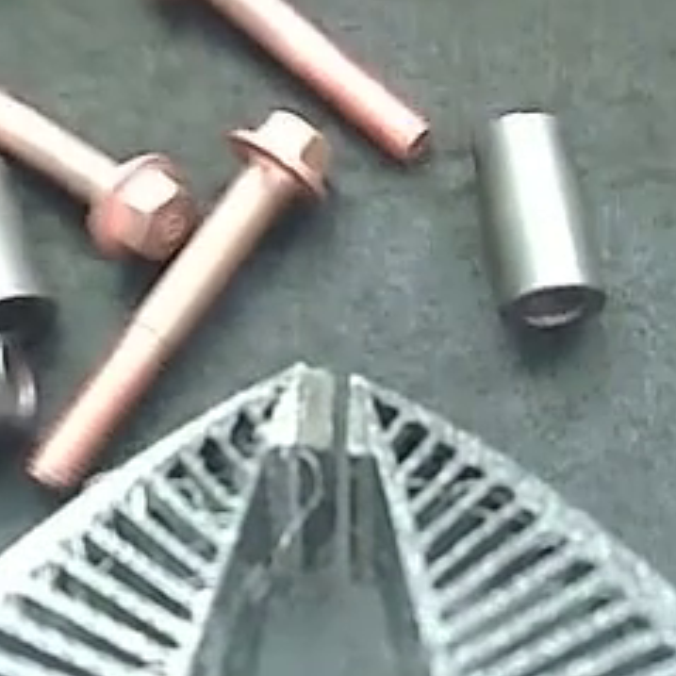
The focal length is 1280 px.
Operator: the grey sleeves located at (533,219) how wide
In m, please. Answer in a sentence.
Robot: Side to side, the width of the grey sleeves located at (533,219) is about 0.017 meters.
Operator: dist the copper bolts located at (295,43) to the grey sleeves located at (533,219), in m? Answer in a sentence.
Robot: Measured point to point, the copper bolts located at (295,43) and the grey sleeves located at (533,219) are 0.063 meters apart.
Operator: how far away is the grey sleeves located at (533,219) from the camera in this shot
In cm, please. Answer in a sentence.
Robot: The grey sleeves located at (533,219) is at a depth of 22.2 centimeters.
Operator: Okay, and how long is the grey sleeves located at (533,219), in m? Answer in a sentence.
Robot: In real life, the grey sleeves located at (533,219) is about 0.040 meters long.
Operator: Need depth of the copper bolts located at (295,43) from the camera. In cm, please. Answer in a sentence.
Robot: The range from the camera to the copper bolts located at (295,43) is 25.4 centimeters.
